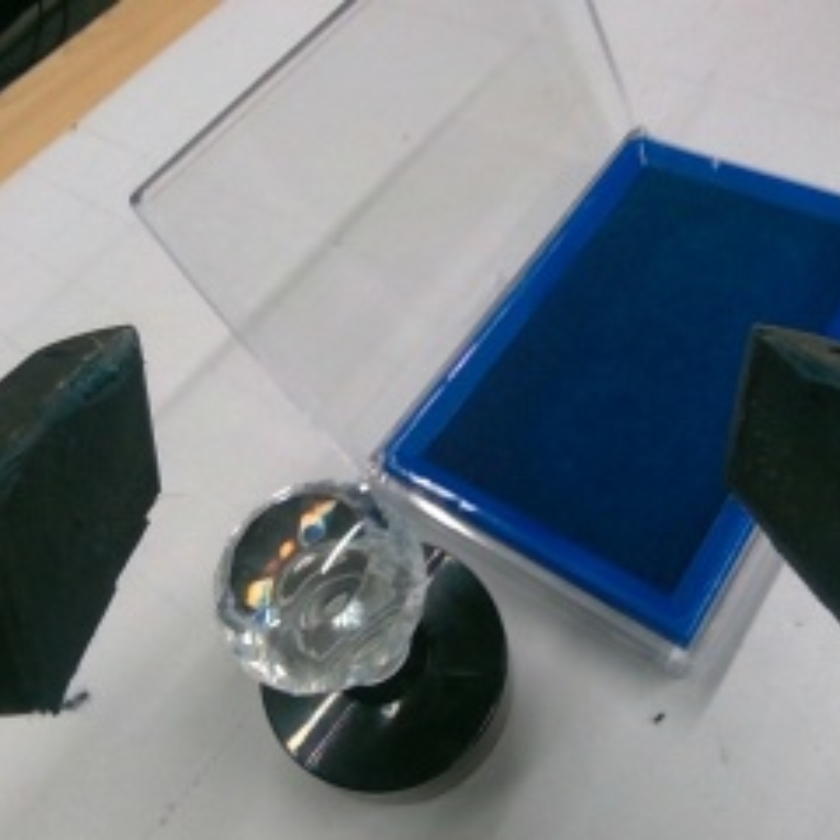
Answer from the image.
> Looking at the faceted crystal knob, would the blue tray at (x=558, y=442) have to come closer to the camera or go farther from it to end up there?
closer
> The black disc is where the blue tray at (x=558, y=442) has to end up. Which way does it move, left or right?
left
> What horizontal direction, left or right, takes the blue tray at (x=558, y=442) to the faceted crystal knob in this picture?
left
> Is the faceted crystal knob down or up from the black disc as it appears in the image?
up
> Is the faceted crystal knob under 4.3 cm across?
Yes.
